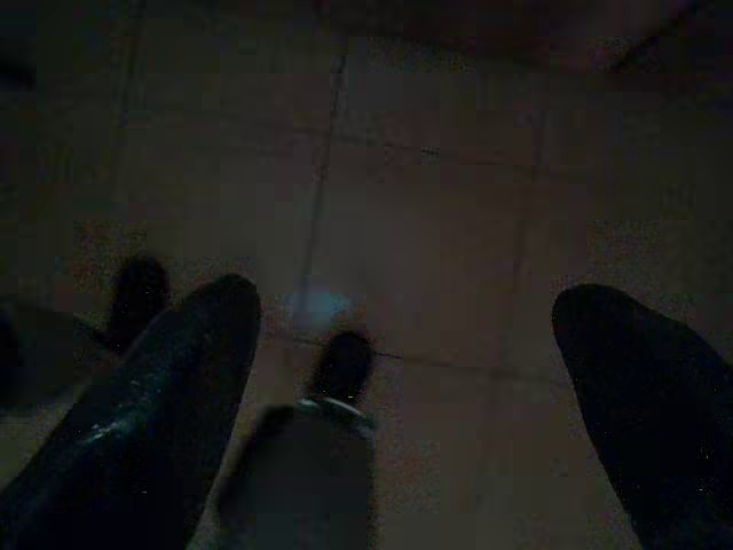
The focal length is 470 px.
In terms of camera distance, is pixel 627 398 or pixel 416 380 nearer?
pixel 627 398

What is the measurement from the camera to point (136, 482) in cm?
5.8

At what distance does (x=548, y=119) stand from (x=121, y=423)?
2.399 feet

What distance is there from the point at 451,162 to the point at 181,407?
0.656 metres

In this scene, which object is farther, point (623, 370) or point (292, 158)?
point (292, 158)

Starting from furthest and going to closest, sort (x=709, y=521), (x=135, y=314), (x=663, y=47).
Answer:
1. (x=135, y=314)
2. (x=663, y=47)
3. (x=709, y=521)

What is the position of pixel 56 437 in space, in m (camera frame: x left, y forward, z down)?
(0.038, 0.056, 0.020)

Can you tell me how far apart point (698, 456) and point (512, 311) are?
0.649 metres

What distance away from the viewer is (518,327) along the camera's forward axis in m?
0.686

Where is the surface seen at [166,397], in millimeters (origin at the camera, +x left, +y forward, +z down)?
(27, 62, 17)

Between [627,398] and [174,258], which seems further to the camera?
[174,258]

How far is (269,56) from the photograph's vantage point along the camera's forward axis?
2.197 feet

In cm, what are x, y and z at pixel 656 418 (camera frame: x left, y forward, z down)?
(-4.3, 6.8, 2.2)

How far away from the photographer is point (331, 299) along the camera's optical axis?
0.682 metres

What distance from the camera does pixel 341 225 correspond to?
68.0 centimetres

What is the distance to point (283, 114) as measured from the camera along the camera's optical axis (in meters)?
0.673

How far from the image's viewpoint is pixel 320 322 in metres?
0.683

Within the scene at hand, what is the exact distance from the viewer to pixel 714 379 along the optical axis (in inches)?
2.51

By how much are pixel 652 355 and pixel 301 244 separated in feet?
2.060

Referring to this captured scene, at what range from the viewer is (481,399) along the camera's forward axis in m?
0.688

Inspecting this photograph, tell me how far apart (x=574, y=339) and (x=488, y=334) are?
2.014 ft

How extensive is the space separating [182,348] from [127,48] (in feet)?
2.481

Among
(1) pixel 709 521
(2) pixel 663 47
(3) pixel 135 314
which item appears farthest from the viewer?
(3) pixel 135 314
